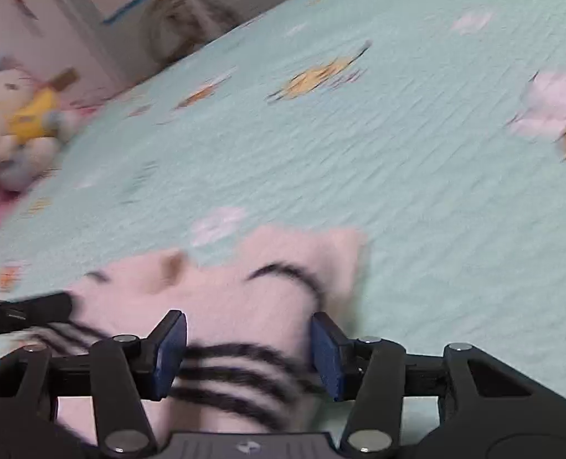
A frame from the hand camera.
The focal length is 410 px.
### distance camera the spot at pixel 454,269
17.3 cm

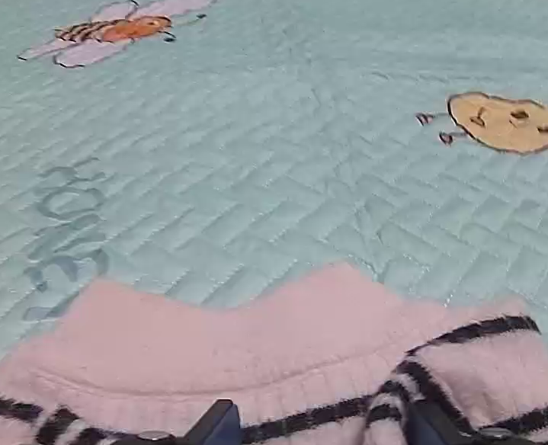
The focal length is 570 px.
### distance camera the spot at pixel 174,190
28.4 cm

